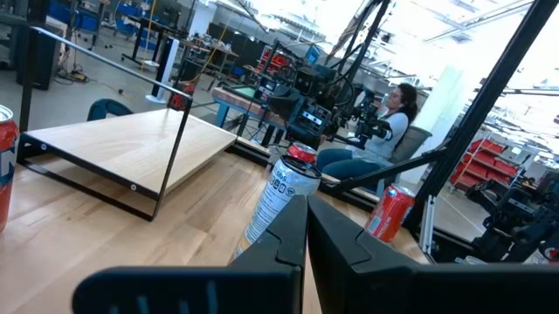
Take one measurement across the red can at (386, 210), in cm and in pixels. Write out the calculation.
Actual span: about 5.8 cm
Edge pixels: (377, 205), (402, 219)
Apparent span = sqrt((402 - 377)^2 + (219 - 205)^2) = 29 px
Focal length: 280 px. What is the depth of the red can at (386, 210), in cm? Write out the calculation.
Distance = focal length * actual span / apparent span = 280 * 5.8 / 29 = 56.0 cm
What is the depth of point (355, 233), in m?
0.073
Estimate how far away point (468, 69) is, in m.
3.186
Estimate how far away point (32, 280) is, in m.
0.244
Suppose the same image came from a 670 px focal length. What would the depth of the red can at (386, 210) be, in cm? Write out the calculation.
Distance = focal length * actual span / apparent span = 670 * 5.8 / 29 = 134.0 cm
